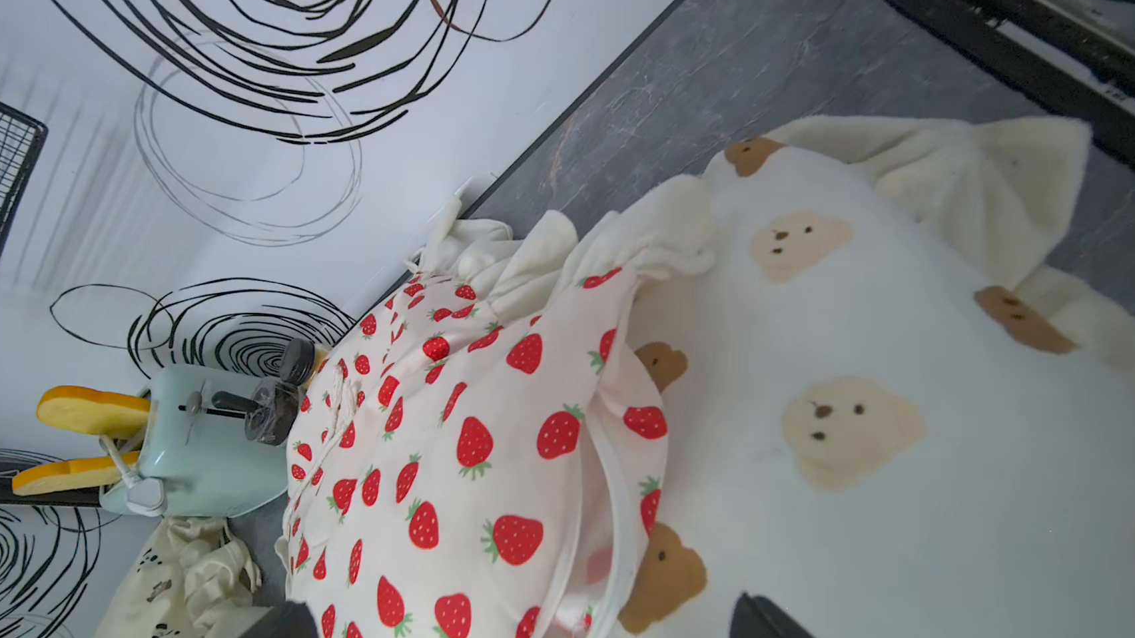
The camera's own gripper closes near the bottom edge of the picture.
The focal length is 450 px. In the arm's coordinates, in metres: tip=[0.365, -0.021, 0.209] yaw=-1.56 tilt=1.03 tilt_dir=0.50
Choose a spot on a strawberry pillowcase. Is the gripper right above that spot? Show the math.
Strawberry pillowcase: pixel (479, 441)
Going straight down, the gripper lands at: (680, 601)
Error right in the picture ≈ -0.048 m
Error up in the picture ≈ 0.051 m
Picture right, in the arm's axes = (cos(yaw), sin(yaw)) = (cos(-1.56), sin(-1.56)) = (0.011, -1.000)
Picture up, in the arm's axes = (-sin(yaw), cos(yaw)) = (1.000, 0.011)
Move = error right × picture right + error up × picture up = -0.048 × (0.011, -1.000) + 0.051 × (1.000, 0.011) = (0.050, 0.049) m
New position = tip + move = (0.365, -0.021) + (0.050, 0.049) = (0.415, 0.028) m
Length of the move = √(0.050² + 0.049²) = 0.070 m
Lined up (within 0.02 m)? 0.070 ≥ 0.02, so no
